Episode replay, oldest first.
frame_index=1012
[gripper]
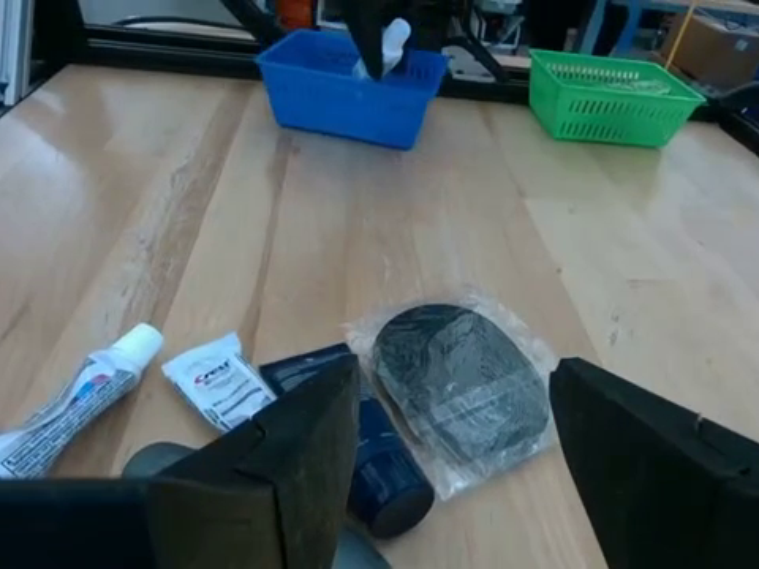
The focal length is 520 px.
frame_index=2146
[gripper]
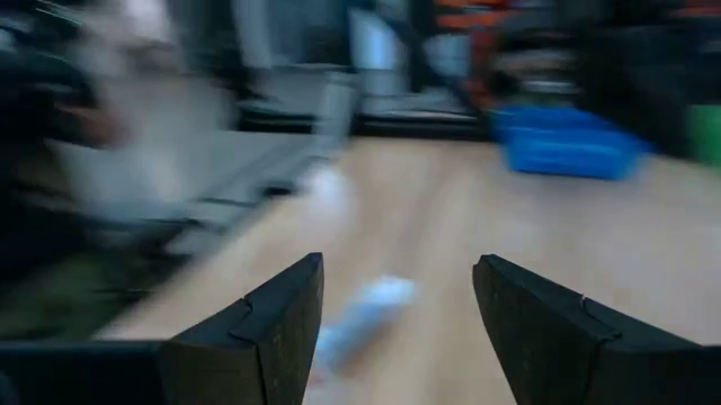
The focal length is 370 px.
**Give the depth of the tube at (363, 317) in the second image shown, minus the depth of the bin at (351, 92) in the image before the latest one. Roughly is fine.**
-18 cm

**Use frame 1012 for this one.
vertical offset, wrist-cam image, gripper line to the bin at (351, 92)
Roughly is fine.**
6 cm up

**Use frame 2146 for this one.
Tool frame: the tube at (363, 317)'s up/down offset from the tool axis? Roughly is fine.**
9 cm down

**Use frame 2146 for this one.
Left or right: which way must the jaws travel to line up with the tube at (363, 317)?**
left

